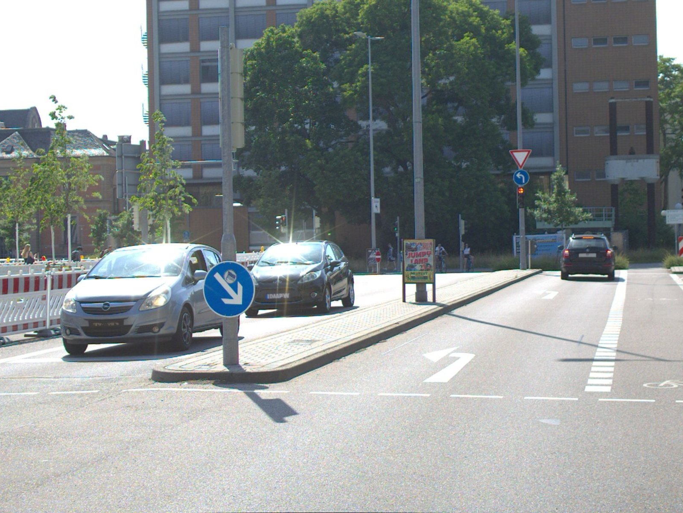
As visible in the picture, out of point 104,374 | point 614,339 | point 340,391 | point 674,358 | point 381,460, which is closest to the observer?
point 381,460

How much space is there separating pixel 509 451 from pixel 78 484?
3215 millimetres

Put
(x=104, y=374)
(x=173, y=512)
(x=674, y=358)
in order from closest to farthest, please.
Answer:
(x=173, y=512)
(x=104, y=374)
(x=674, y=358)

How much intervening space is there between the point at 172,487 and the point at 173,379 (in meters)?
6.25

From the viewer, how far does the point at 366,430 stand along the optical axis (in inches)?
456

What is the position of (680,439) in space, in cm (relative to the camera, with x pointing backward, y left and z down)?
(-1105, -255, 137)

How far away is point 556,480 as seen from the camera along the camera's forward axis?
9.12 meters

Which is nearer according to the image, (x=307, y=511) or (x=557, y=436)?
(x=307, y=511)

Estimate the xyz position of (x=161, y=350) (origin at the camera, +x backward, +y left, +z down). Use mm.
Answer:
(-19576, 2407, 1255)

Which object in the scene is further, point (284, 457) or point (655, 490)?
point (284, 457)

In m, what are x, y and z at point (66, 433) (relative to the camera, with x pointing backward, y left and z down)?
(-11.39, 2.15, 1.37)

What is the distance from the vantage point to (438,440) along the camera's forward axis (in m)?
11.0

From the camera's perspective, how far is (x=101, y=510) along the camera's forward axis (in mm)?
8175

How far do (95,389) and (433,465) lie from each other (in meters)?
5.91

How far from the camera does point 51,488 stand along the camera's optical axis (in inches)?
351

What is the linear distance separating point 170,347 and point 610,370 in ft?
21.8

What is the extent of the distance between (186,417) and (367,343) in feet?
22.2

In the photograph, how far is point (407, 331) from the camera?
2203 cm

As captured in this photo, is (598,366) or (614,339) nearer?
(598,366)

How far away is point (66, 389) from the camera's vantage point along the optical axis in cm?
1496

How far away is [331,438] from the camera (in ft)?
36.8

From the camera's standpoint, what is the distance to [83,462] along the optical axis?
999 centimetres

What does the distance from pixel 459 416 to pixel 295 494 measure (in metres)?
3.86
